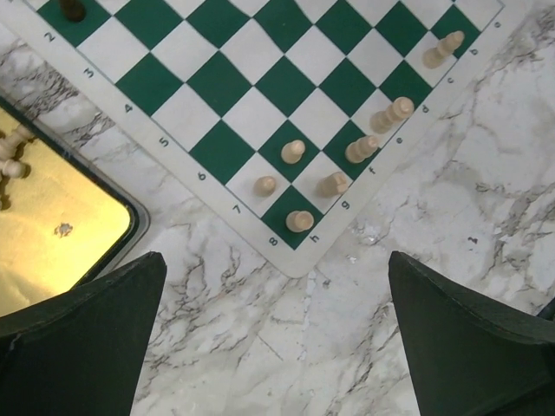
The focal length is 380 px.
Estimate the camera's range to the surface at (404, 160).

314 millimeters

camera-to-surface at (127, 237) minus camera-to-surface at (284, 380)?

-55 millimeters

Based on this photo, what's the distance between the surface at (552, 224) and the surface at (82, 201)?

398 millimeters

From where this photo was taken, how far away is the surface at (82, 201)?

274 millimeters

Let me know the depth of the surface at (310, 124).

303 millimeters

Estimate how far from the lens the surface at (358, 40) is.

313 millimeters

